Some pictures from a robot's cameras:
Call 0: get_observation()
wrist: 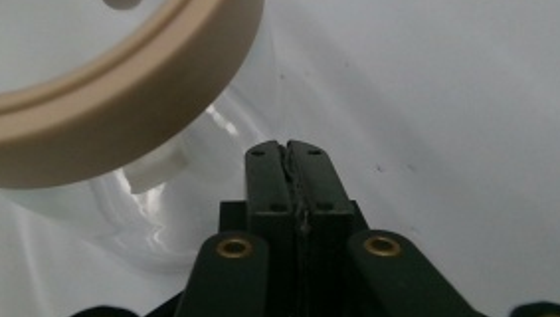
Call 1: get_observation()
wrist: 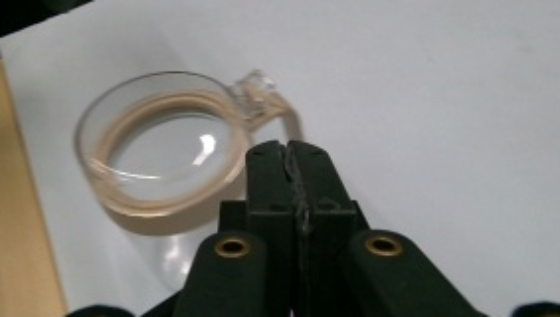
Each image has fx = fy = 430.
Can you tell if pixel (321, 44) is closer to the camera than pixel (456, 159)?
no
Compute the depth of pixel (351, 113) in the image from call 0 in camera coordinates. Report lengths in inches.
6 inches
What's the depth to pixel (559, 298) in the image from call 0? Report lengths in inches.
5 inches
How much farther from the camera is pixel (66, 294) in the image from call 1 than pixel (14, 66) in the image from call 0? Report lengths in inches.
3 inches
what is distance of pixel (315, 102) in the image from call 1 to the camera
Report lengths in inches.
13 inches
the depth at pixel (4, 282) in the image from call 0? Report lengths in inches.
6 inches
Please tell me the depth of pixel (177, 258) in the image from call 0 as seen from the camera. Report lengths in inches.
6 inches
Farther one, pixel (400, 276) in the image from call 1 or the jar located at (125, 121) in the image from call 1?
the jar located at (125, 121) in the image from call 1
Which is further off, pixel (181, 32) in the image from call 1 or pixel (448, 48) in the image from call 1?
pixel (181, 32) in the image from call 1
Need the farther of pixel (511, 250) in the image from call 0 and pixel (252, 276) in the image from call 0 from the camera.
pixel (511, 250) in the image from call 0
